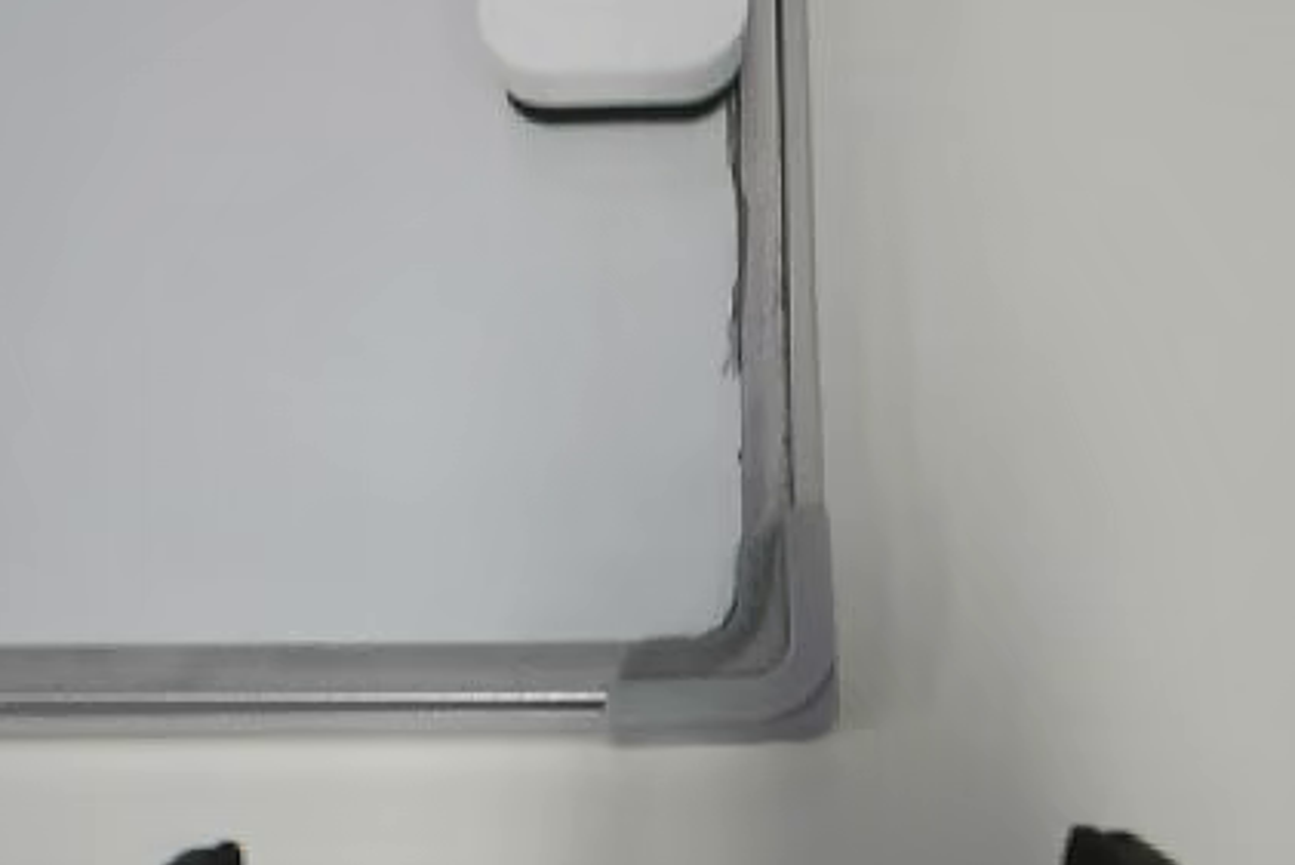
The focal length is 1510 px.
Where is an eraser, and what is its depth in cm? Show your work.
Position in the image: (613, 16)
Edges: (481, 27), (742, 27)
Size in the image = 742 - 481 = 261 px
Physical size ≈ 6.3 cm
Depth = focal length · physical size / size in the image = 1510 · 6.3 / 261 = 36.4 cm
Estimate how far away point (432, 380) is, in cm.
33.8
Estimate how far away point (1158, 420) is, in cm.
33.0
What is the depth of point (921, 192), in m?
0.351
